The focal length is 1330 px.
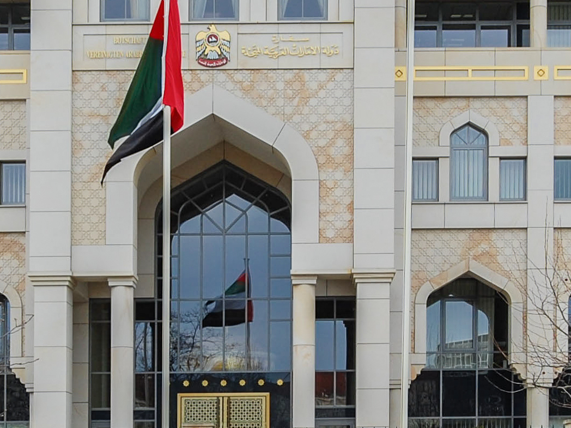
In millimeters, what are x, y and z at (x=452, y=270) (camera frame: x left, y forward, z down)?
(-3786, 30383, 1285)

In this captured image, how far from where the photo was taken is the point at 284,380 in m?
30.3

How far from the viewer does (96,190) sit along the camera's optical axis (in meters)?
28.5

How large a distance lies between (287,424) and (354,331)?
2.64 m

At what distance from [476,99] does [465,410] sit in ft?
23.5

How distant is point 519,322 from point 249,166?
23.2 feet

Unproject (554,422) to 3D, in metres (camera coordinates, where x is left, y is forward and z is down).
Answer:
(-6.19, 30.90, 4.81)

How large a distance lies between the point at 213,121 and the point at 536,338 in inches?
343

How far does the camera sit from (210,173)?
102ft

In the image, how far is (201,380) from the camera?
3049cm

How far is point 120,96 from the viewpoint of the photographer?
2856 cm

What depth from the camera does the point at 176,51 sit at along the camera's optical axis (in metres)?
23.4

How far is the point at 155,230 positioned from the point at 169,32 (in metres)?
9.11

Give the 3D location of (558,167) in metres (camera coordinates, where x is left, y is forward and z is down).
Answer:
(-6.27, 30.97, -1.06)

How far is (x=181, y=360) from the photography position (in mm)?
30718

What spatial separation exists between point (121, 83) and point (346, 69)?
488 centimetres

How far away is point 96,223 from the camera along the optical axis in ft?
93.4

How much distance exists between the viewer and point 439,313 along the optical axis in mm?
30917
